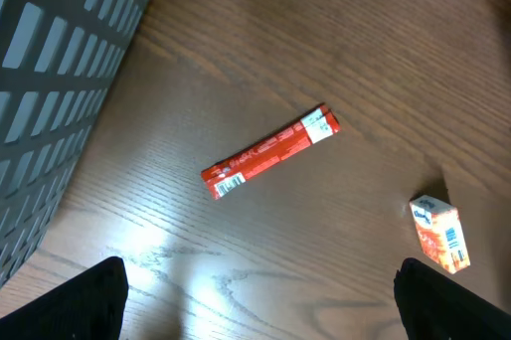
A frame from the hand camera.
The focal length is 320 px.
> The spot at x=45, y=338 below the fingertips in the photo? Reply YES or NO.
YES
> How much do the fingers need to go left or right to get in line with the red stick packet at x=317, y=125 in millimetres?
right: 64 mm
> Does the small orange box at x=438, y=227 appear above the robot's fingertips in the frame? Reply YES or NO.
YES
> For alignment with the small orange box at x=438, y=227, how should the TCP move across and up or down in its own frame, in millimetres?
right: 192 mm, down: 141 mm
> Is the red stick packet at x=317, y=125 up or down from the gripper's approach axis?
down
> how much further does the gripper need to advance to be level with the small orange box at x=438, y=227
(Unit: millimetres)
206 mm
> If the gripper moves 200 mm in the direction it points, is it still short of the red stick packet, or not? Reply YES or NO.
YES
